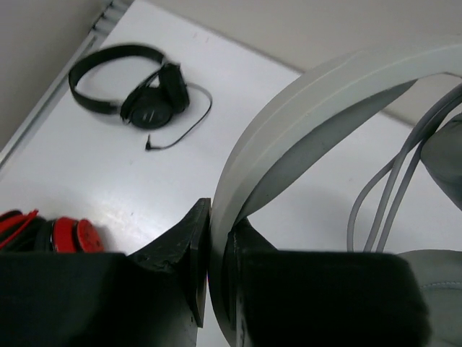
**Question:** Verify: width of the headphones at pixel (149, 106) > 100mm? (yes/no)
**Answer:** Yes.

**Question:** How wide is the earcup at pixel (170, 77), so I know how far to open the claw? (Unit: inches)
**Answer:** 1.3in.

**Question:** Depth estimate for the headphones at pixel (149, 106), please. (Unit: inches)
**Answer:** 16.3in.

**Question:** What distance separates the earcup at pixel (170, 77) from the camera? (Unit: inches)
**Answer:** 16.4in.

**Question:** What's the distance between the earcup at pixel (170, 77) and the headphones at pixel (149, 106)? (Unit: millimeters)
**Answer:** 52mm.

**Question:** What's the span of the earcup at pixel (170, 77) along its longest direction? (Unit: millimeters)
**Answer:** 74mm.

